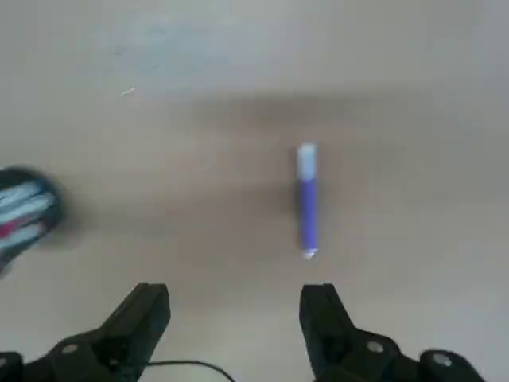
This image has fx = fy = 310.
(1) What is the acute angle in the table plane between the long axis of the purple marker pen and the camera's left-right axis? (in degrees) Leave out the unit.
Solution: 85
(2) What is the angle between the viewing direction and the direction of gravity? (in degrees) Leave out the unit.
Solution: 22
